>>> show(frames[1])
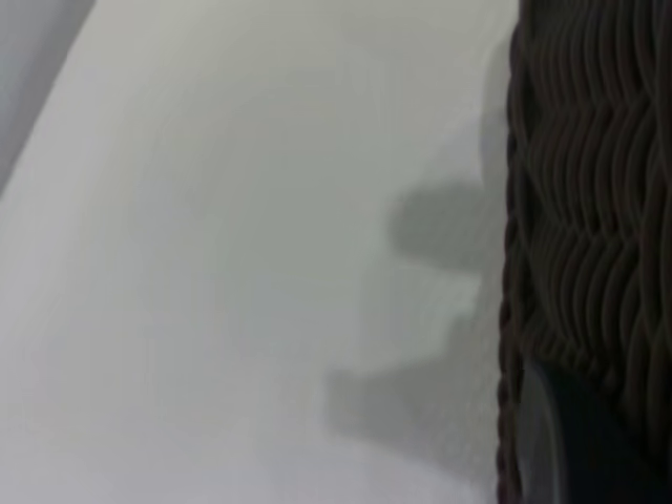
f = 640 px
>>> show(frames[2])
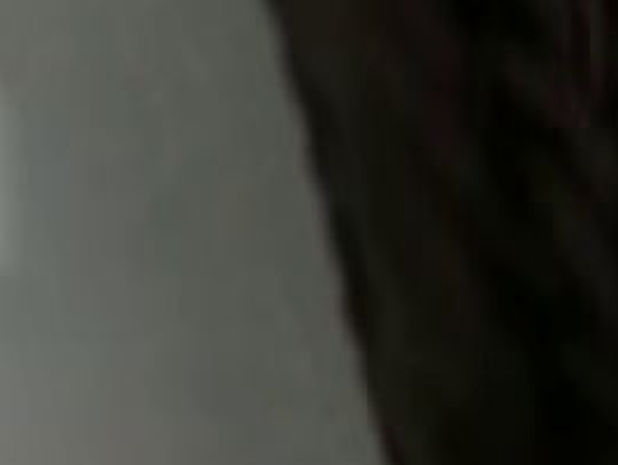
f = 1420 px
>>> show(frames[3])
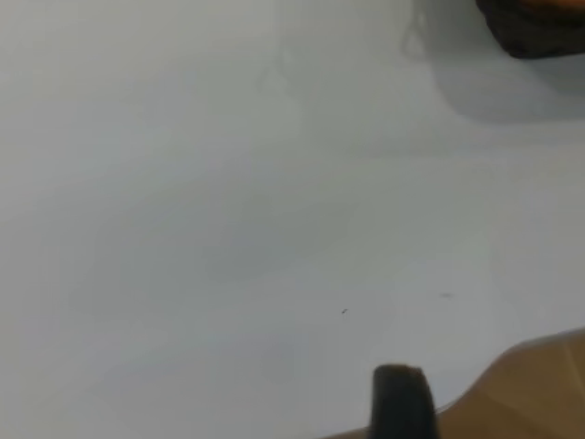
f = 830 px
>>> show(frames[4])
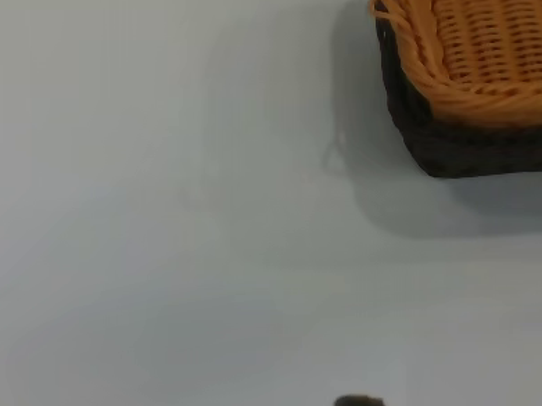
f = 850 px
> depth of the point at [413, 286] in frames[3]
Approximately 48.4 cm
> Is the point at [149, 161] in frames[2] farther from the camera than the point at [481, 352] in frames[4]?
No
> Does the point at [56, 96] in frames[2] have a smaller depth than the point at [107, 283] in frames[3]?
Yes
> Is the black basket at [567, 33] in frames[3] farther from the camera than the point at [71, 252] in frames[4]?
No
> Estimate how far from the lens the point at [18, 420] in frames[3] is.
Approximately 47.0 cm
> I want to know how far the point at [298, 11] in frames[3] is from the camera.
Approximately 55.3 cm
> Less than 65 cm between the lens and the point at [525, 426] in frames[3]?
No
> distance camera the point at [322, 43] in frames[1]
Approximately 25.2 cm
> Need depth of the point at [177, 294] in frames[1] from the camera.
Approximately 27.2 cm
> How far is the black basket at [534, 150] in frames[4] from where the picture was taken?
Approximately 48.1 cm
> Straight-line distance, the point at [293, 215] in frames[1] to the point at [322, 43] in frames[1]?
Approximately 6.8 cm
